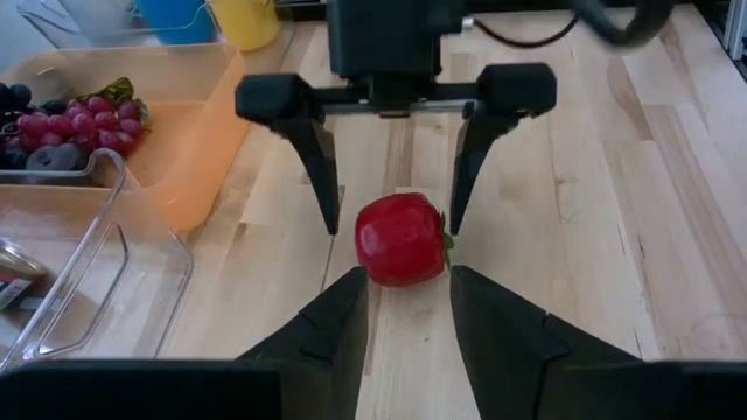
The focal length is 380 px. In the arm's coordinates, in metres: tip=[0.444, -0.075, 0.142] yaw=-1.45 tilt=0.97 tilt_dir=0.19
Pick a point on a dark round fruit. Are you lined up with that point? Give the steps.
Dark round fruit: at (21, 92)
Where the gripper would land if lowered straight down: (419, 388)
Gap right in the picture ≈ -0.360 m
Gap up in the picture ≈ 0.251 m
Picture right, in the arm's axes = (cos(yaw), sin(yaw)) = (cos(-1.45), sin(-1.45)) = (0.121, -0.993)
Picture up, in the arm's axes = (-sin(yaw), cos(yaw)) = (0.993, 0.121)
Move = gap right × picture right + gap up × picture up = -0.360 × (0.121, -0.993) + 0.251 × (0.993, 0.121) = (0.206, 0.388) m
Target = tip + move = (0.444, -0.075) + (0.206, 0.388) = (0.650, 0.313) m
Distance to move = √(0.206² + 0.388²) = 0.439 m
Lined up (within 0.02 m)? 0.439 ≥ 0.02, so no
